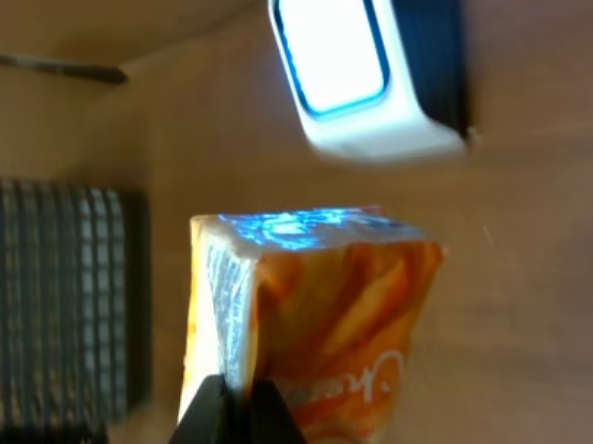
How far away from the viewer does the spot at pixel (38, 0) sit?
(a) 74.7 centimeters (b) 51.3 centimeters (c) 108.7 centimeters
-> (b)
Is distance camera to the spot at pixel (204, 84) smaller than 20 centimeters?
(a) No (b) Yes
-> (a)
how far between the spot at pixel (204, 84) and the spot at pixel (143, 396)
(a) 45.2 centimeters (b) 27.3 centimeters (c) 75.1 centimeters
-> (a)
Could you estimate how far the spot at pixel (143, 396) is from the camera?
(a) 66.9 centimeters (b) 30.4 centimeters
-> (a)
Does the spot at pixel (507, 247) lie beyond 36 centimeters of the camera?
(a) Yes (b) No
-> (b)
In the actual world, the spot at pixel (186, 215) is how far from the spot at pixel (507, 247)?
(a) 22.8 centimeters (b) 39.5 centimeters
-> (b)
